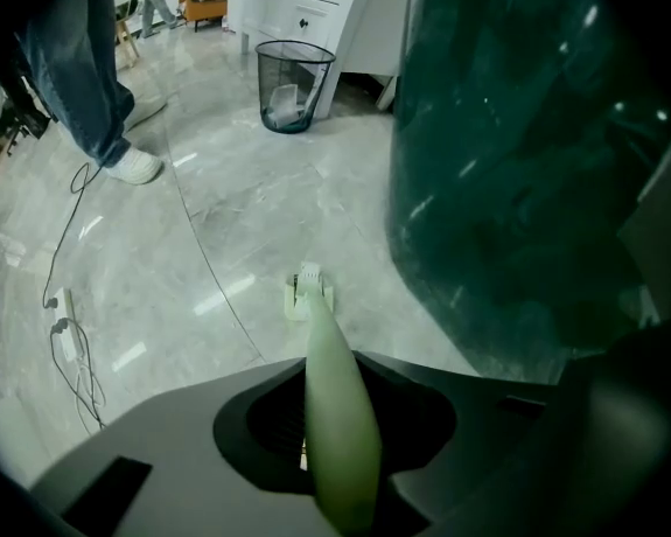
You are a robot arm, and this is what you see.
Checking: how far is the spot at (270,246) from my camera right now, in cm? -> 44.3 centimeters.
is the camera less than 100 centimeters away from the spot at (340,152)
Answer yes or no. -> Yes.
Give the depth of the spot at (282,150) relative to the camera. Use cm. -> 51.0 centimeters.
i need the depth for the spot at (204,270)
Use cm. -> 38.7 centimeters.
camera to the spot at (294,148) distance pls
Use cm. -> 52.3 centimeters.
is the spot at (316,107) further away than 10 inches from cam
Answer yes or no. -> Yes.
